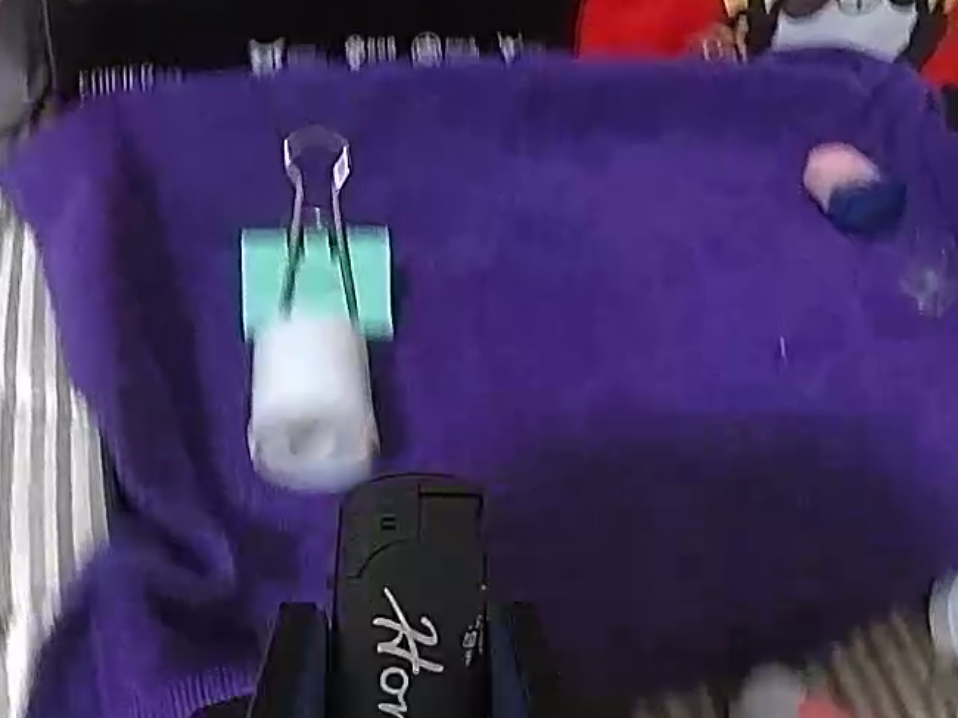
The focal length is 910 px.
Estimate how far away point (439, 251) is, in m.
0.277
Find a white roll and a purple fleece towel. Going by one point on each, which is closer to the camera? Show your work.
White roll: at (308, 409), depth ≈ 20.1 cm
Purple fleece towel: at (725, 443), depth ≈ 23.7 cm
Depths: 20.1 < 23.7
Answer: white roll
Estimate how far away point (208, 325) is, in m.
0.247
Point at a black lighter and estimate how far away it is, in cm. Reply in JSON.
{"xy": [406, 636], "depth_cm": 11.7}
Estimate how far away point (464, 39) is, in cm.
33.7
